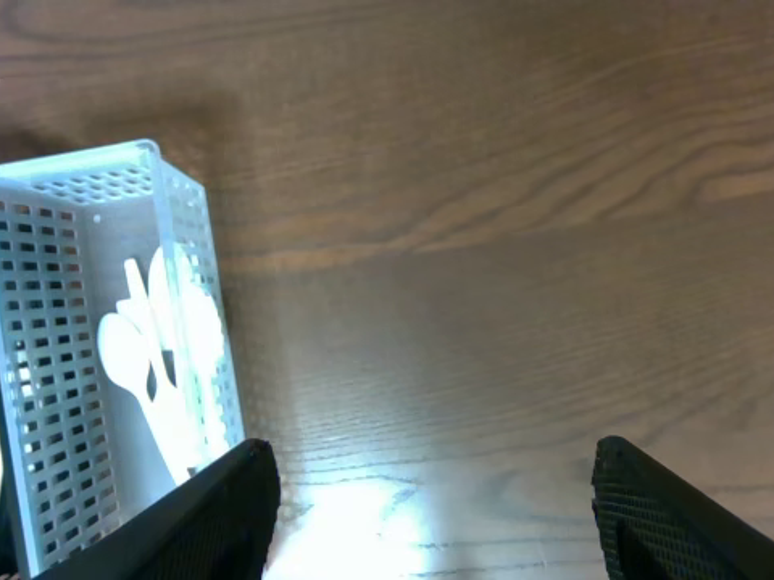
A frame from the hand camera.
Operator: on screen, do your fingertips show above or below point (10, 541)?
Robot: above
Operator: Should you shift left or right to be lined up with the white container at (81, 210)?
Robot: left
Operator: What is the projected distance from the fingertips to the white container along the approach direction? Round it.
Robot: ~32 centimeters
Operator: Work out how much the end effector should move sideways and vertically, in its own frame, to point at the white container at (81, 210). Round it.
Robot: left 27 centimeters, then down 4 centimeters
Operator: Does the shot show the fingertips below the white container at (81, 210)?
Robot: yes
